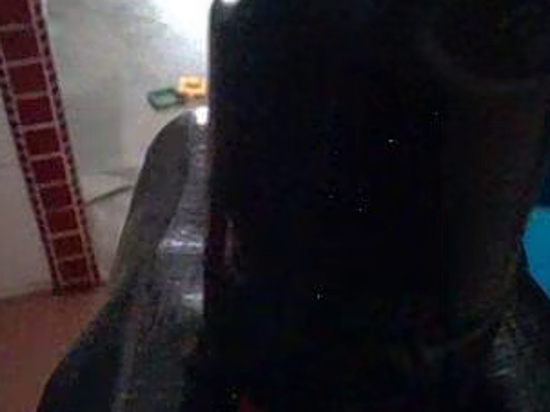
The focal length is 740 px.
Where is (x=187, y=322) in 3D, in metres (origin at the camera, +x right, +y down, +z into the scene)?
(-0.008, 0.010, 0.065)

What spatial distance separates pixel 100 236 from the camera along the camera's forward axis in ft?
4.236

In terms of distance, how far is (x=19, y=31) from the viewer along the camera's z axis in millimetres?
900

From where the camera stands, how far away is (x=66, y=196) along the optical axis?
3.502ft

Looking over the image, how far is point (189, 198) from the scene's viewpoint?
0.079m

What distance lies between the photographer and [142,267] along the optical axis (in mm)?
70

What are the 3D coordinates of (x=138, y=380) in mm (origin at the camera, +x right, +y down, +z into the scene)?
(-11, 14, 59)

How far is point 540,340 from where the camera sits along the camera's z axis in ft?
0.210

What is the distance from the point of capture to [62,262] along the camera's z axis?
3.746 ft

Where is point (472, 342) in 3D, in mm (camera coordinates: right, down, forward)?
(16, 11, 59)

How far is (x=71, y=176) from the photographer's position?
105.1 cm

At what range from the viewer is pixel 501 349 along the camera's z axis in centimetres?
6.4
